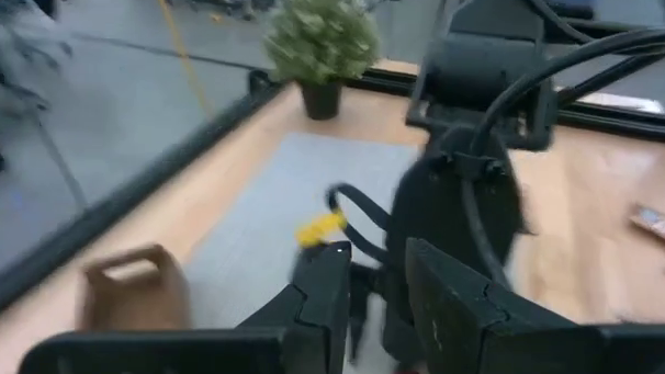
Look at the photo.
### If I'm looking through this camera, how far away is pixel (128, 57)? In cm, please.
319.9 cm.

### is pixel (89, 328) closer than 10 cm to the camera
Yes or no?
No.

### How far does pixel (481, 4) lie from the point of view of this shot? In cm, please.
22.9 cm.

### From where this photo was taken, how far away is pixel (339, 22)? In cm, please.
52.9 cm.

